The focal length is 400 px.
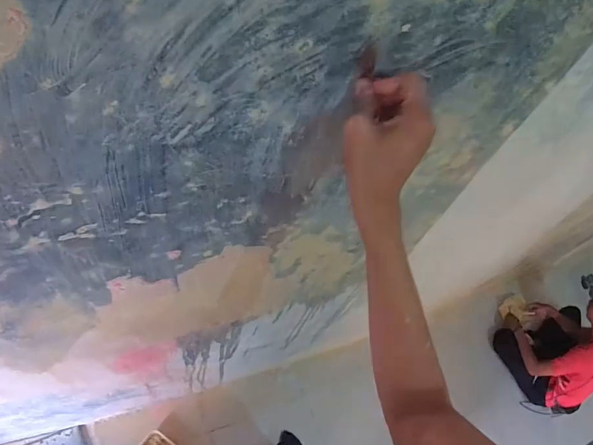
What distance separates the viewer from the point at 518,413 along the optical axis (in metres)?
1.593

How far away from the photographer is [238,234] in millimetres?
504

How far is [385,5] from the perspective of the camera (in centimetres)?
27.5

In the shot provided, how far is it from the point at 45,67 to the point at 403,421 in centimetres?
43.6

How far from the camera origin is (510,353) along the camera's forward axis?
163.4cm

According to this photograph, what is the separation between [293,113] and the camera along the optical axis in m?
0.354

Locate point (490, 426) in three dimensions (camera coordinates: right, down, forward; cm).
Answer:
(98.2, 98.5, 164.9)

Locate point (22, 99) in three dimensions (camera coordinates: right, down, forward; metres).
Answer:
(-0.184, -0.092, 0.219)

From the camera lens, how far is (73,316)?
507mm

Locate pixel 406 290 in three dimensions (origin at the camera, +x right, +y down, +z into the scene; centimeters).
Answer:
(10.1, 6.1, 35.4)

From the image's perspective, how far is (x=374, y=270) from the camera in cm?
36.3

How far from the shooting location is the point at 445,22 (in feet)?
0.996

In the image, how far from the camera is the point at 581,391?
4.398ft
